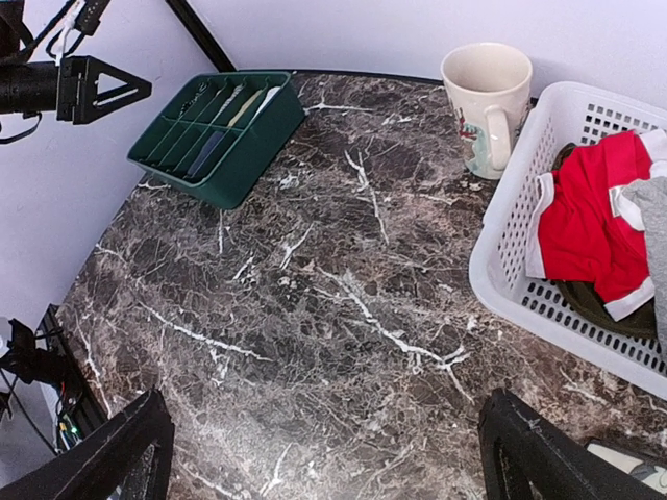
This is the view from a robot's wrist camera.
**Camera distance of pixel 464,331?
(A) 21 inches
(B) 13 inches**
(B)

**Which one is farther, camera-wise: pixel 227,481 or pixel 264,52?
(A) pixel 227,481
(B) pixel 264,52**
(B)

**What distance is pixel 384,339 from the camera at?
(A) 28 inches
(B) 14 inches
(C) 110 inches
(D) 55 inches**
(B)

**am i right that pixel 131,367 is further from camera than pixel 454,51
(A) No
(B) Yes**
(B)

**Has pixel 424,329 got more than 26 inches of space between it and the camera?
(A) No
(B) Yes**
(A)

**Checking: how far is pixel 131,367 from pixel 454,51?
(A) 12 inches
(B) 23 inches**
(B)

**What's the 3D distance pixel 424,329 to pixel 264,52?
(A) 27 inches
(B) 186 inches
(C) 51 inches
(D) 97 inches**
(A)

